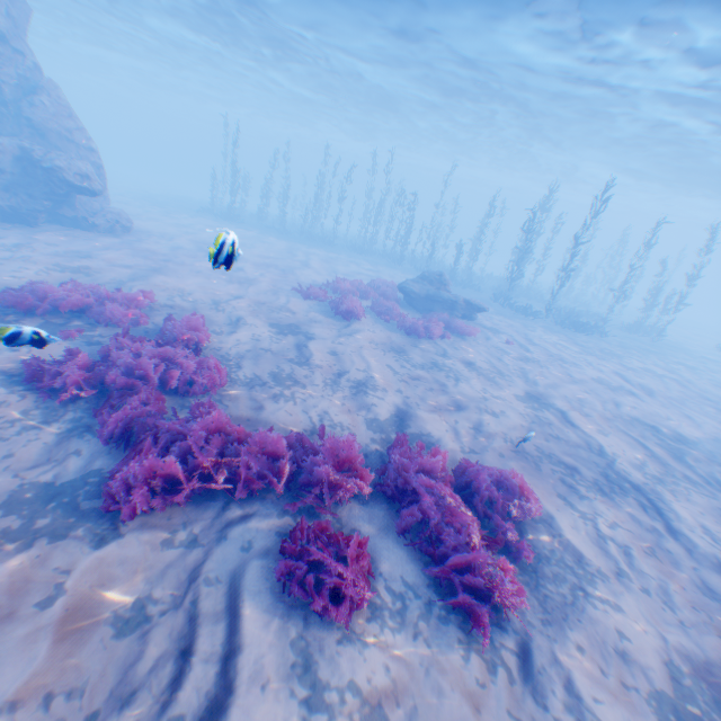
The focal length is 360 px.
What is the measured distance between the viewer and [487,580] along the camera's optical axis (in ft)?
14.3

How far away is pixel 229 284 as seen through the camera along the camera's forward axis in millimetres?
14227

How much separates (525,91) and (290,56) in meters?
17.4

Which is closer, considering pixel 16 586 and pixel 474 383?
pixel 16 586

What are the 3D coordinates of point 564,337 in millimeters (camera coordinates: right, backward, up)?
(11060, -19500, 1249)

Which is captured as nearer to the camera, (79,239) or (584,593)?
(584,593)

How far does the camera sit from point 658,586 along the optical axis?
17.3 feet

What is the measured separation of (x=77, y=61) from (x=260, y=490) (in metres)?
72.1

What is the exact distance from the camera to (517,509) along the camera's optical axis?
5.81 meters

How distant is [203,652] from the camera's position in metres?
3.32

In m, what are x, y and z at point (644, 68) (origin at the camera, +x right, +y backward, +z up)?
(13.43, -17.02, 13.80)

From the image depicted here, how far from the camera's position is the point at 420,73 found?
24297mm

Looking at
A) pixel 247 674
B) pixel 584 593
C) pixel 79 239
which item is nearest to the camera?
pixel 247 674

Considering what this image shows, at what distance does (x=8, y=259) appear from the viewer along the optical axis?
1124cm

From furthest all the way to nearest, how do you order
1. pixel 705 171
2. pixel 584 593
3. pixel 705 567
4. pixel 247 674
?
pixel 705 171 > pixel 705 567 > pixel 584 593 > pixel 247 674

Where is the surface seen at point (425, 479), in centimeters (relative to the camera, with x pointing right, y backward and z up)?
(98, -544, -179)

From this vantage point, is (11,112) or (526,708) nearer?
(526,708)

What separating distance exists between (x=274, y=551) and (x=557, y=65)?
25.5 metres

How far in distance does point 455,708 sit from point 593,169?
4833cm

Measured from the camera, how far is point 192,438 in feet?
16.8

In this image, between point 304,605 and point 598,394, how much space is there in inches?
480

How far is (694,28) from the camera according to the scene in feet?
44.6

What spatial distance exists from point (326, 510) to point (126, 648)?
2.40 meters
